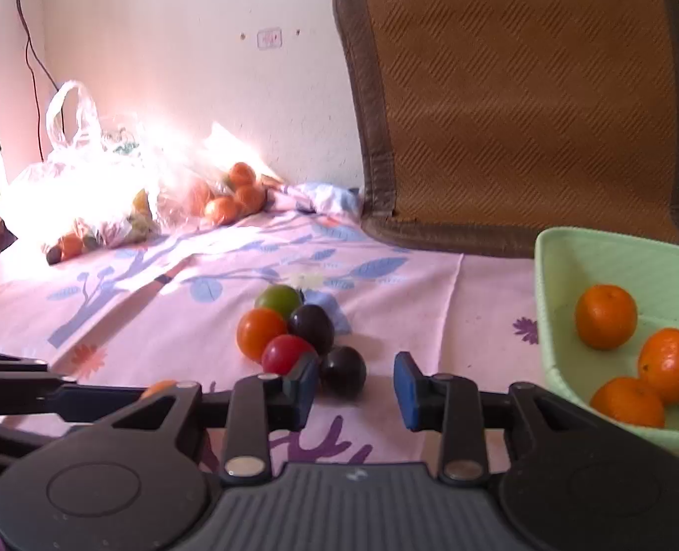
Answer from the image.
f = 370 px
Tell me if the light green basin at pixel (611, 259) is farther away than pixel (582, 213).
No

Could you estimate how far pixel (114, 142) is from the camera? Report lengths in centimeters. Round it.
41

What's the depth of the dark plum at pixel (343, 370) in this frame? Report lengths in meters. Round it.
0.17

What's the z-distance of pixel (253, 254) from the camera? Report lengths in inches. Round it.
13

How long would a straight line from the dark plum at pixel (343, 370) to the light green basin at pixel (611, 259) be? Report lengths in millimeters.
192

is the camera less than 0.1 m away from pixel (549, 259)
No

